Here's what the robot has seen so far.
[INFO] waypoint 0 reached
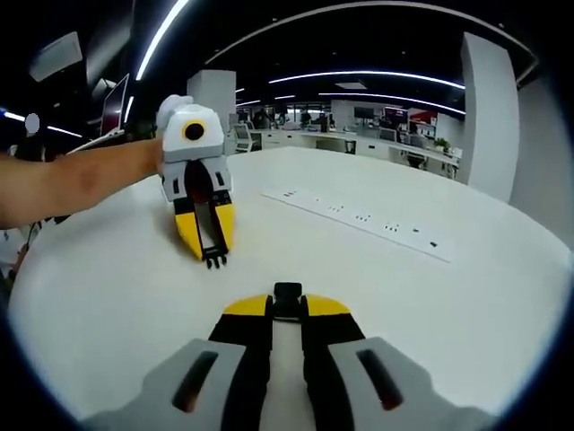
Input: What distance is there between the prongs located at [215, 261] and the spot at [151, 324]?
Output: ~3.5 in.
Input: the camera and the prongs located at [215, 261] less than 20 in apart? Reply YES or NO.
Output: YES.
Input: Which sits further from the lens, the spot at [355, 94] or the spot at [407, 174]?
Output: The spot at [355, 94].
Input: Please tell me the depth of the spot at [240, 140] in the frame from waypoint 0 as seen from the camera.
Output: ~130.1 in.
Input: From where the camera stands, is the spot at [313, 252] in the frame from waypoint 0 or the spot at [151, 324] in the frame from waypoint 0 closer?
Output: The spot at [151, 324] in the frame from waypoint 0.
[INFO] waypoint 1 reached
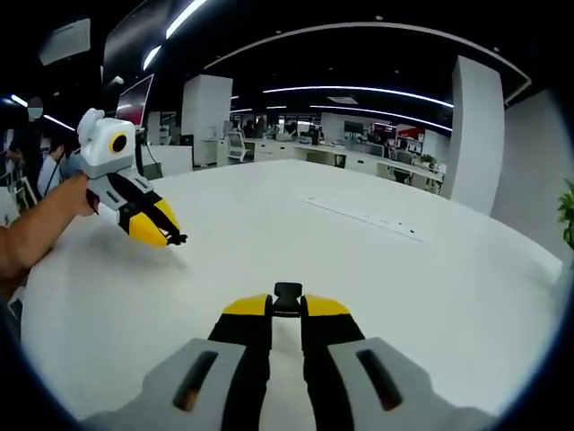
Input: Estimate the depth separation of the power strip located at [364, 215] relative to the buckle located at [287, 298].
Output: ~9.6 in.
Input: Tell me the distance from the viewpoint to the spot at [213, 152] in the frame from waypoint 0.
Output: ~8.7 in.
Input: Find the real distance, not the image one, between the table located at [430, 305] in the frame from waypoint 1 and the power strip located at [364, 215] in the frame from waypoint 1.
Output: ~9.3 in.
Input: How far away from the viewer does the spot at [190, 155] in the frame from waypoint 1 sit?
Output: ~74.3 in.
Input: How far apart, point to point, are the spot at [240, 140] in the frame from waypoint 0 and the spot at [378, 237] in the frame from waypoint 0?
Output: ~139.5 in.
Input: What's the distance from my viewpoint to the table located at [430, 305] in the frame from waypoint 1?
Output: ~6.0 in.
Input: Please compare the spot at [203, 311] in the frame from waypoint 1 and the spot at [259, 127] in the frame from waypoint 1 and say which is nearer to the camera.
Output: The spot at [203, 311] in the frame from waypoint 1.
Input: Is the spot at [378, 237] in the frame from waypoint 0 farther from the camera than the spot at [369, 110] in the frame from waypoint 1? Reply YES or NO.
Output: NO.
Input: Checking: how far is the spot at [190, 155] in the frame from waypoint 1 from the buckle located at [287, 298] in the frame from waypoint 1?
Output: ~86.7 in.
